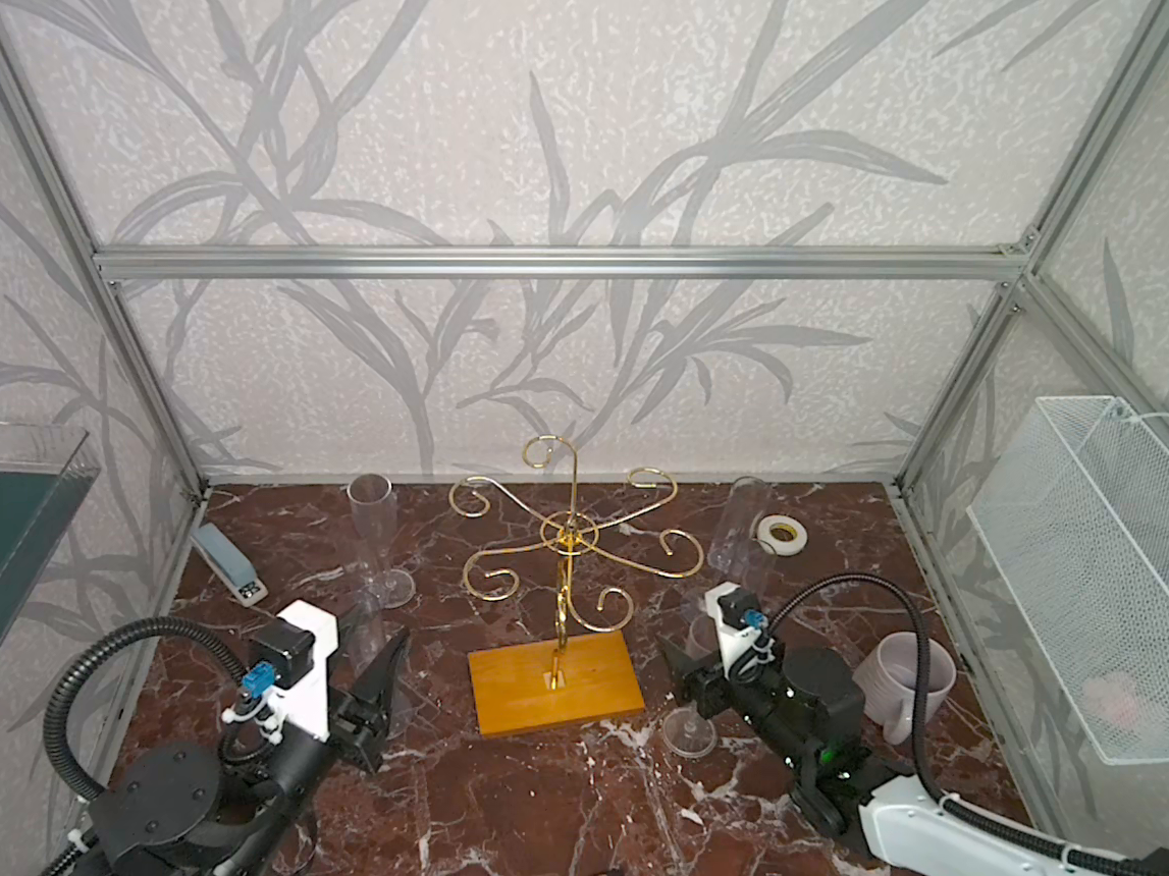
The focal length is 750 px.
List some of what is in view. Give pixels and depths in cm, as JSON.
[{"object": "clear wine glass", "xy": [733, 554], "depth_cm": 100.1}, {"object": "grey remote control", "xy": [237, 576], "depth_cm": 106.0}, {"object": "pink item in basket", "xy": [1109, 699], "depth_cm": 75.3}, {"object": "gold wire wine glass rack", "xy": [487, 580], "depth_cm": 110.8}, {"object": "yellow wooden rack base", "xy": [517, 689], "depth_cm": 97.7}, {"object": "white tape roll", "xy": [792, 548], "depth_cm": 115.1}]
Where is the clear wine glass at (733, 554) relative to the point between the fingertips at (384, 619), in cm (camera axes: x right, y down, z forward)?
38.9, -4.5, 42.3
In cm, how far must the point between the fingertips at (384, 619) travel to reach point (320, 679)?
11.2
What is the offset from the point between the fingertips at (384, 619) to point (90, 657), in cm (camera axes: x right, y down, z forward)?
-10.5, -0.3, -21.4
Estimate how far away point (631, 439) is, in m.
1.23
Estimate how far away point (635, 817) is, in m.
0.89
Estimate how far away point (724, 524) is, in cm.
94.5
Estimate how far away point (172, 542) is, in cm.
122.2
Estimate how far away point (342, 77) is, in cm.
82.4
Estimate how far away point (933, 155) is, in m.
0.89
